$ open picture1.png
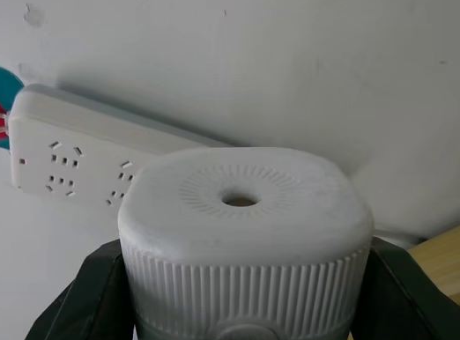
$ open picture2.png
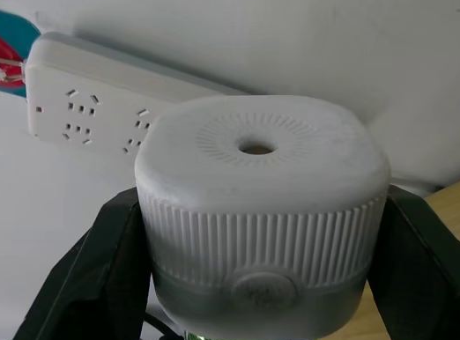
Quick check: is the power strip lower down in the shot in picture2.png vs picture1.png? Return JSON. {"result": "no"}
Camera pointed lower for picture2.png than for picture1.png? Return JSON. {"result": "yes"}
